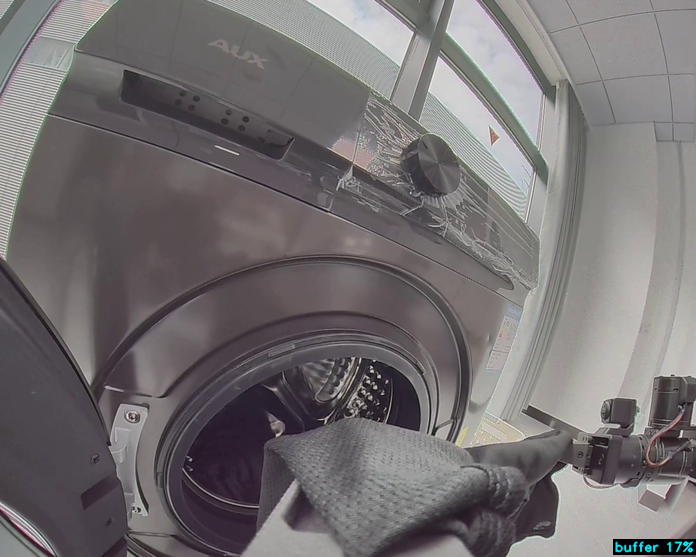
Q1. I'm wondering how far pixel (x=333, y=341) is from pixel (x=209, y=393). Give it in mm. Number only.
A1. 110

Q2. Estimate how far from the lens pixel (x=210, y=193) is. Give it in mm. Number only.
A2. 162

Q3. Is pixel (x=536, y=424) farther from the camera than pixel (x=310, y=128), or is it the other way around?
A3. pixel (x=536, y=424)

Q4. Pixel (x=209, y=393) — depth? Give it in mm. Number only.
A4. 185

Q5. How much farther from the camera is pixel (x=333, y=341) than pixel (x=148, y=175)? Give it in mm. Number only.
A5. 91

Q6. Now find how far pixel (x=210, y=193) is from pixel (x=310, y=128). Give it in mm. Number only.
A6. 82

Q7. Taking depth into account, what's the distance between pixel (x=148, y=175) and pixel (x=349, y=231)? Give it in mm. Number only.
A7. 149

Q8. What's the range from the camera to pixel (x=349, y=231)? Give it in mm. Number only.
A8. 216

